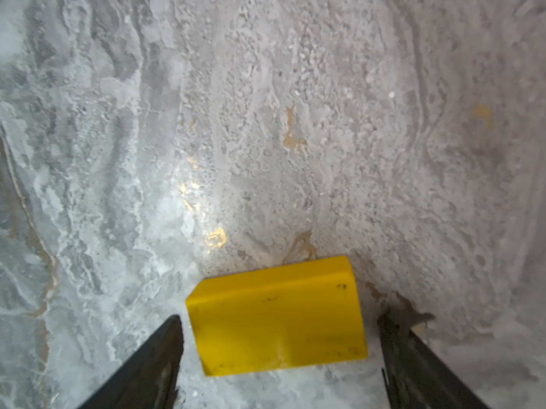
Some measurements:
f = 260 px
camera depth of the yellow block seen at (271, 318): 8.5 cm
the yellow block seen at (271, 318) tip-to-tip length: 5.7 cm
